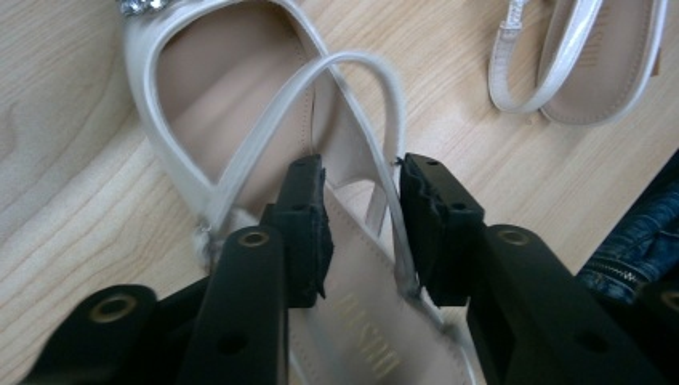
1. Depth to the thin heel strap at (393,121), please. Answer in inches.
6.9 inches
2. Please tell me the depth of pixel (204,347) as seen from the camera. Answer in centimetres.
5.0 centimetres
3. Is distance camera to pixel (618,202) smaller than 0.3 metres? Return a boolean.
true
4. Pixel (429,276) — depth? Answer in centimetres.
8.6 centimetres
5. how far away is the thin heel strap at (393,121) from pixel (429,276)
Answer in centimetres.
10.7 centimetres
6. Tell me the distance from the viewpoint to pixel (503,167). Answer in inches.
7.7 inches
